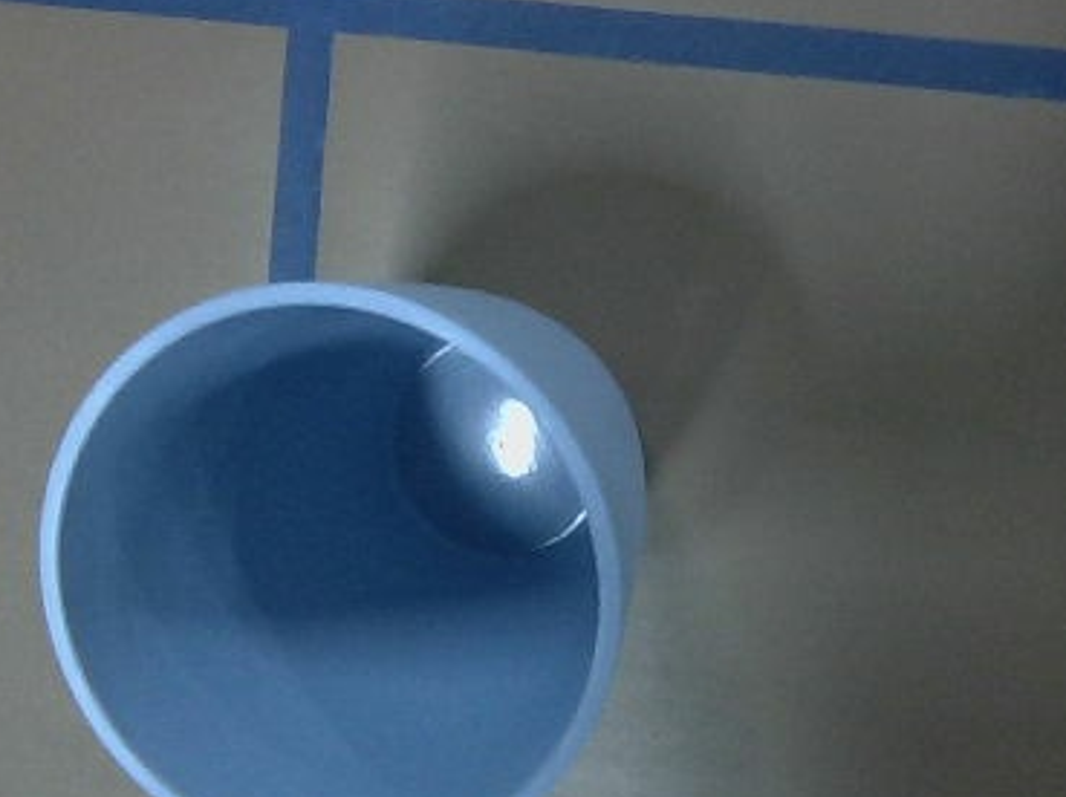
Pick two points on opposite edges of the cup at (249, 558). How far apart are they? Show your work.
Actual size ≈ 7.9 cm
Endpoints: (42, 533), (624, 605)
Size in the image = √((624 − 42)² + (605 − 533)²) = 586 px
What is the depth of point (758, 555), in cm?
26.0
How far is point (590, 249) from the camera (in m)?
0.258
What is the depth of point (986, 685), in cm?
25.6
